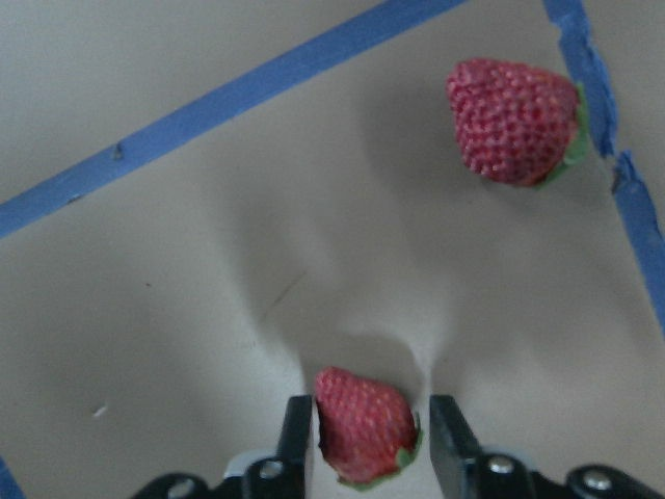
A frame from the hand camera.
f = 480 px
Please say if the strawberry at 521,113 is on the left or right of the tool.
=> right
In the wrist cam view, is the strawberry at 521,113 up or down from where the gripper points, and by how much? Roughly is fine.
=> up: 4 in
